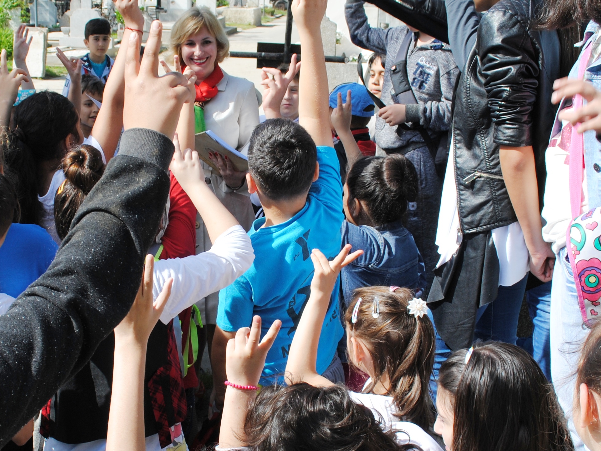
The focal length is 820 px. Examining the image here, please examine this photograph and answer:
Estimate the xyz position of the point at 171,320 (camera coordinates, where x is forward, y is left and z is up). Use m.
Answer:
(2.39, 0.38, -0.28)

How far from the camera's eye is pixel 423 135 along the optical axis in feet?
12.9

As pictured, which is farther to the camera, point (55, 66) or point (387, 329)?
point (55, 66)

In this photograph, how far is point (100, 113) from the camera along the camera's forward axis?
285 cm

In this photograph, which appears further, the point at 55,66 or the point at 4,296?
the point at 55,66

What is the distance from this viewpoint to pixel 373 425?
1.89 meters

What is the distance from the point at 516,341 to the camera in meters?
3.28

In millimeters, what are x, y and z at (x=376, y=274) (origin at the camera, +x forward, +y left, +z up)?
(3282, -297, -196)

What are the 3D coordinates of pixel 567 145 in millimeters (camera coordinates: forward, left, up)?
(2327, -729, 218)

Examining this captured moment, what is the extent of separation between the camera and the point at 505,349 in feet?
6.85

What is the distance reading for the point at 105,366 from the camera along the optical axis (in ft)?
7.20

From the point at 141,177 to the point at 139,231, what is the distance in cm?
9

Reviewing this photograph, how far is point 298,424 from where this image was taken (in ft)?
6.05

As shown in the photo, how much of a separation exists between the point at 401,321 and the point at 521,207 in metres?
0.54

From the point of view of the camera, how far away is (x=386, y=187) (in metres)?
3.25

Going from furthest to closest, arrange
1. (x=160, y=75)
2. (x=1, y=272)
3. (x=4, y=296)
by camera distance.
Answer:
(x=1, y=272)
(x=4, y=296)
(x=160, y=75)

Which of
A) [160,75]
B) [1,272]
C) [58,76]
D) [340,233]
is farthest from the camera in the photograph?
[58,76]

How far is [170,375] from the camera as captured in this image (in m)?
2.31

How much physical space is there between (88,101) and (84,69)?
5.08 ft

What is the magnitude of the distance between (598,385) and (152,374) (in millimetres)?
1189

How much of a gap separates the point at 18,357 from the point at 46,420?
4.17 ft

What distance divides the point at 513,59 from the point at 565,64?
9.3 inches

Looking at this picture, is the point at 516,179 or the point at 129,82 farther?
the point at 516,179
